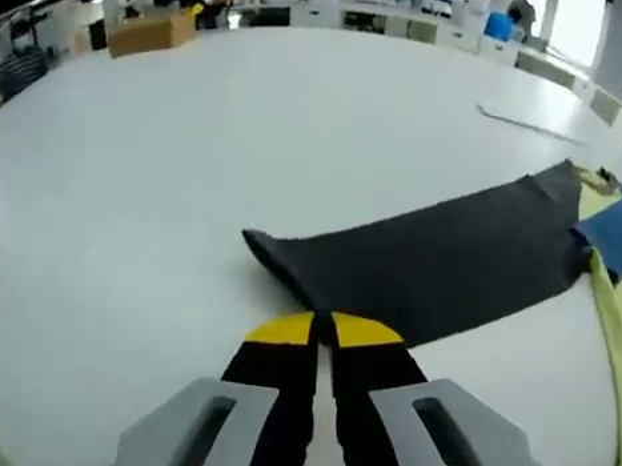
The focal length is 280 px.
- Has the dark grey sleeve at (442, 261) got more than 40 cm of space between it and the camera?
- no
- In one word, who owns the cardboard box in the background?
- Unknown
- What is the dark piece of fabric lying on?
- The dark fabric is lying on a white surface.
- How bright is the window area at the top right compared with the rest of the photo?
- It is very bright and looks washed out compared with the rest of the photo.
